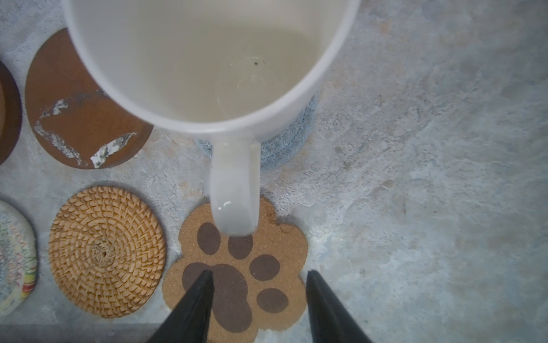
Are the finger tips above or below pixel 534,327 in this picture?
In the picture, the finger tips are above pixel 534,327.
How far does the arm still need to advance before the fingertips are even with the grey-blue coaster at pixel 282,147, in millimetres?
80 millimetres ahead.
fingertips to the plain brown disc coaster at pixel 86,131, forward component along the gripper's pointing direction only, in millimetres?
Estimated 93 millimetres.
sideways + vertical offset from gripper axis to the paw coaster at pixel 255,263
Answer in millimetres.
It's 1 millimetre left and 44 millimetres down.
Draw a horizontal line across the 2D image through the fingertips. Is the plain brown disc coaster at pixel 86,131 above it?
Yes.
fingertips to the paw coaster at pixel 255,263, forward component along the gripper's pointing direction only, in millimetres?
About 45 millimetres, forward only.
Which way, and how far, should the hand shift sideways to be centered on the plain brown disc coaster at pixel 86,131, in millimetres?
Around 138 millimetres left.
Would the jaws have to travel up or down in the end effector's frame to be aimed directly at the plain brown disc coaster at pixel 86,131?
Move the gripper up.
